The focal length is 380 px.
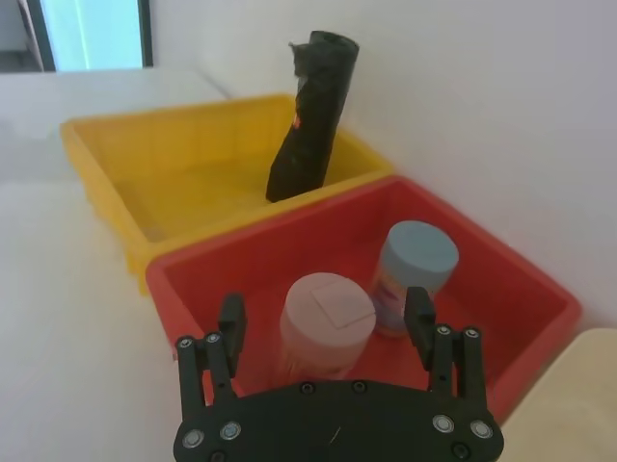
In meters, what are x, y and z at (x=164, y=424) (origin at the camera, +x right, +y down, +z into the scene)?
(-0.086, 0.115, 0.222)

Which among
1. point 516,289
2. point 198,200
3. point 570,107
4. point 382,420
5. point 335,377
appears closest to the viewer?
point 382,420

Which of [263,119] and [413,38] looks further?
[263,119]

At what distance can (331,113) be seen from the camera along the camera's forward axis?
322 mm

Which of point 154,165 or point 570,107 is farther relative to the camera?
point 154,165

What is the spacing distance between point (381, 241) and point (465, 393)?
0.774ft

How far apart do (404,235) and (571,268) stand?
129mm

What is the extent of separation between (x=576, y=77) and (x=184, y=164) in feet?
1.111

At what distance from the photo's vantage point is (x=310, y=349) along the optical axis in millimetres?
189

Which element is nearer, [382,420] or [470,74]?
[382,420]

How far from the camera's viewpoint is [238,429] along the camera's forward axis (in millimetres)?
104

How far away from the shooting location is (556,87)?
0.245 meters

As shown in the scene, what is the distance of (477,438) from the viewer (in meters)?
0.099

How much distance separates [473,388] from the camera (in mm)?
128

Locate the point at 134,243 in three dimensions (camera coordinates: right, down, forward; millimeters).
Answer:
(-108, 8, 232)

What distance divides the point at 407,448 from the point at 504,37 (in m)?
0.272

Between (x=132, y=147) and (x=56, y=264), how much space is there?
0.125 m

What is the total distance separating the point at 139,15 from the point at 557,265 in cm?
77.3

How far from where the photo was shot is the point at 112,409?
0.735 feet

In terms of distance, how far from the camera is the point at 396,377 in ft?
0.859

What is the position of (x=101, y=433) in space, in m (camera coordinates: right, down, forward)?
(-0.119, 0.116, 0.215)

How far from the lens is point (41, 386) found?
22.8 cm

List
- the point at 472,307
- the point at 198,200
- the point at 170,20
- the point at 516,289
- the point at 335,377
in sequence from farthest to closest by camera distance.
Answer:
the point at 170,20
the point at 198,200
the point at 472,307
the point at 516,289
the point at 335,377
